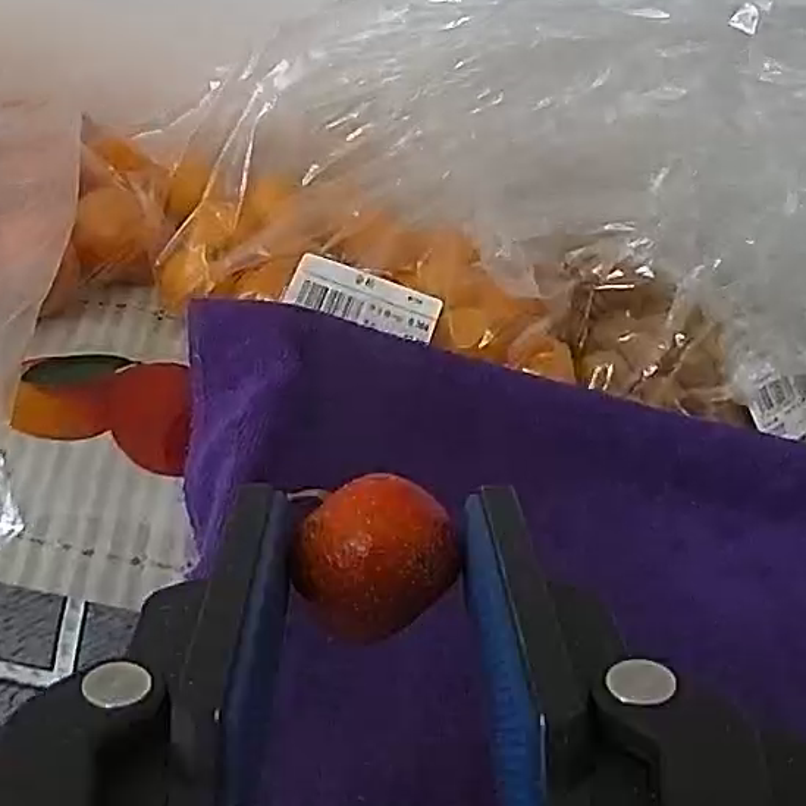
What's the minimum gripper opening that fits around the small red fruit at <375, 551>? Reply in plain English.
A gripper closing on the small red fruit at <375, 551> needs an opening of about 20mm.
Tell me the distance between the camera and the small red fruit at <375, 551>. Reply in plain English.
The camera sees the small red fruit at <375, 551> at a depth of 107mm.
